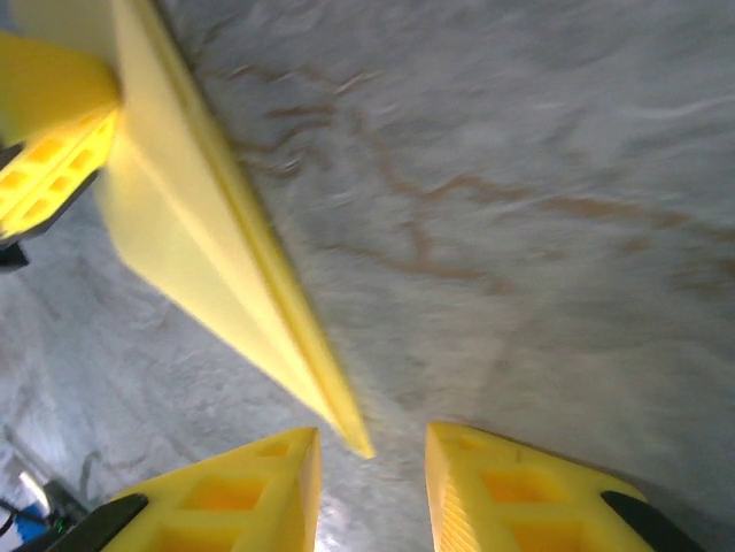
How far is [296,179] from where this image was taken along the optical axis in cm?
10.5

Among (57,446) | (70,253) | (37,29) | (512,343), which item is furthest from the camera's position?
(57,446)

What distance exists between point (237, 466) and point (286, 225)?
0.058m

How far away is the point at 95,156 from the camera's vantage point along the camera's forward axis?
158 mm

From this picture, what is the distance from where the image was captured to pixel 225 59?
0.110 m

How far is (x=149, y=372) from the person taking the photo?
0.650 feet

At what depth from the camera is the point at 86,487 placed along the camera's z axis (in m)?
0.357

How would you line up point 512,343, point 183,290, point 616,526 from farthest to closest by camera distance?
point 183,290 → point 512,343 → point 616,526

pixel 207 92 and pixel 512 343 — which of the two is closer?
pixel 512 343

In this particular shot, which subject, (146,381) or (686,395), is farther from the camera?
(146,381)

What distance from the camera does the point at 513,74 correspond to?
0.222ft

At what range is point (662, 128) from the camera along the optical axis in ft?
0.189

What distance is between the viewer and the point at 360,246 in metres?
0.097

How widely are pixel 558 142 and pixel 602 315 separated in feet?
0.089

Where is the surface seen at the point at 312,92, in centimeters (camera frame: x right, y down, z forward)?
(-1.2, -3.9, 9.4)

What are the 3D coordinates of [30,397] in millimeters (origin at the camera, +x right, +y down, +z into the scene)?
(-318, 113, 417)

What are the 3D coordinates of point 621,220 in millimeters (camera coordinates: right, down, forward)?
(36, -8, 63)

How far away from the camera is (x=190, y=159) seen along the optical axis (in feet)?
0.424

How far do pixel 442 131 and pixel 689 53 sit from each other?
3.5cm

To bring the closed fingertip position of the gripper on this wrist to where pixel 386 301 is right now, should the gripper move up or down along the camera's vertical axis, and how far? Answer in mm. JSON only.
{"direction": "up", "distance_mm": 30}

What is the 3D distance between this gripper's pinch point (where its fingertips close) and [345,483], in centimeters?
3.9

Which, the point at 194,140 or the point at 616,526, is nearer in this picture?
the point at 616,526

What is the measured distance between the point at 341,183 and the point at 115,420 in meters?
0.233

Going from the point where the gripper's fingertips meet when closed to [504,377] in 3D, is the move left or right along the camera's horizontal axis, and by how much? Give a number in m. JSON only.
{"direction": "right", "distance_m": 0.024}

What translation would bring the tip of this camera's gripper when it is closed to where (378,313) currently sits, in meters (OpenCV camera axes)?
(0.001, -0.027, 0.006)

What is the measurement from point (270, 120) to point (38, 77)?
7.6cm

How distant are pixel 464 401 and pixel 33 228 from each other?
16.3 cm
